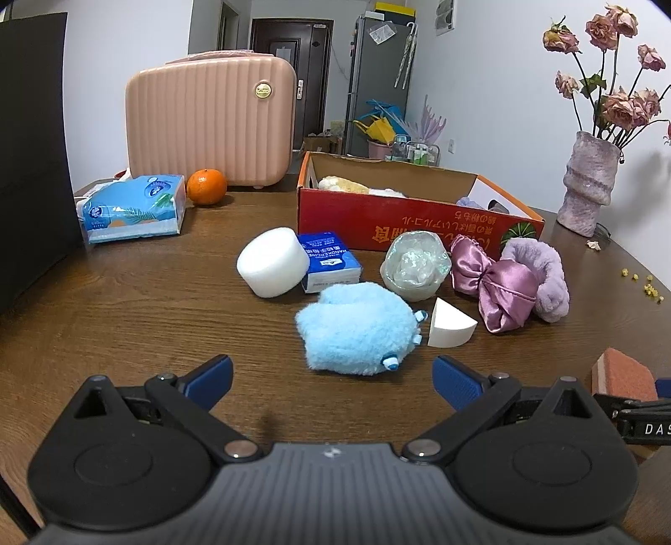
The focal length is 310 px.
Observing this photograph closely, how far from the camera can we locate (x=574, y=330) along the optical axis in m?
0.272

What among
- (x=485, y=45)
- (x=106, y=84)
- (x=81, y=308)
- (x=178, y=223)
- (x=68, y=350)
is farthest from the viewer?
(x=106, y=84)

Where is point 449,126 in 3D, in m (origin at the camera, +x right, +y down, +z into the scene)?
(0.755, -1.005, 1.780)

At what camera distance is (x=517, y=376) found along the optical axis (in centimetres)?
21.8

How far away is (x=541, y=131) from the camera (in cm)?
93.0

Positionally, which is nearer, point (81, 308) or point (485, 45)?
point (81, 308)

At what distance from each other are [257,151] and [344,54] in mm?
4472

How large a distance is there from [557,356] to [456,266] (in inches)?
5.56

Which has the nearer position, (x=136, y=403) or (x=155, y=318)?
(x=136, y=403)

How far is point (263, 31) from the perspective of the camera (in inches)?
134.00

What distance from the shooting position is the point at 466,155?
1.581 m

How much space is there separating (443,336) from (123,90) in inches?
122.75

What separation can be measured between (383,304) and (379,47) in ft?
10.064

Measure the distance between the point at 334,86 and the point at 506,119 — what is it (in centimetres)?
363.9

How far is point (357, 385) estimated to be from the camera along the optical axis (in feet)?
0.676

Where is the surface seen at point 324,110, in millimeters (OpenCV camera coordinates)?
(-136, -2544, 4212)

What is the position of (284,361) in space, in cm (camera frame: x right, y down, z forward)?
(-3.5, 5.8, 21.8)

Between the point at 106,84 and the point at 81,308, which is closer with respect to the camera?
the point at 81,308

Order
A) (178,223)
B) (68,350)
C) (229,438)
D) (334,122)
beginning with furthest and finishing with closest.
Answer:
(334,122)
(178,223)
(68,350)
(229,438)

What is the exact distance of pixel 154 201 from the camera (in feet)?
1.088

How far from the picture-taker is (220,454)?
0.057m

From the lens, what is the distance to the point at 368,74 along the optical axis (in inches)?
98.13
